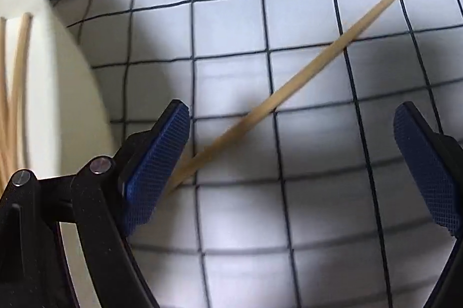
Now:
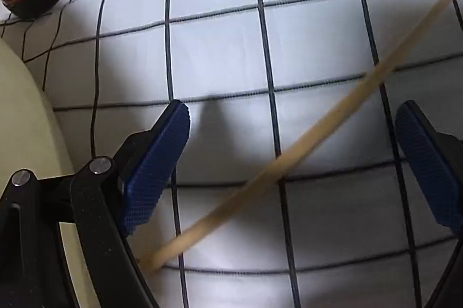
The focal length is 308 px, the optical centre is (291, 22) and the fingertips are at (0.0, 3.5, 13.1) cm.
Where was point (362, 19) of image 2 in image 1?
[333, 6]
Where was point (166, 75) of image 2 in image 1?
[190, 40]
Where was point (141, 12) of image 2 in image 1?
out of view
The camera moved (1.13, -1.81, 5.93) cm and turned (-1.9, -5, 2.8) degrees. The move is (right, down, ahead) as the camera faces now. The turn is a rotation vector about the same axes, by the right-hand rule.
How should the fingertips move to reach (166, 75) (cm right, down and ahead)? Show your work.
Match in image 1: (190, 40)
Lens distortion: large, but it has little effect on this depth
Without the rotation = (190, 40) rotated by (1.9, 5, -2.8) degrees = (220, 34)
Disparity in x = 220 - 166 = 54 px
Pixels from centre = 220 - 291 = -71 px
Depth = (focal length · move right - pixels from centre · move ahead) / disparity = (308 · 1.13 - (-71) · 5.93) / 54 = (348.04 - (-421.03)) / 54 = 769.07 / 54 = 14.2 cm
Right of the camera ≈ -6.2 cm
Down from the camera ≈ 2.6 cm
Offset = (right, down, depth) - fingertips = (-6.2, 2.6, 14.2) - (0.0, 3.5, 13.1) = (-6.2, -0.9, 1.1) cm
Between the fingers? no
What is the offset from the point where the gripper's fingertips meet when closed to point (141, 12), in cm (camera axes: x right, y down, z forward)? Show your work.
Match in image 1: out of view, so can't triangulate
Estimated depth ≈ 14.8 cm
Right of the camera ≈ -7.9 cm
Down from the camera ≈ -0.6 cm
Offset = (right, down, depth) - fingertips = (-7.9, -0.6, 14.8) - (0.0, 3.5, 13.1) = (-7.9, -4.1, 1.7) cm
Between the fingers? no
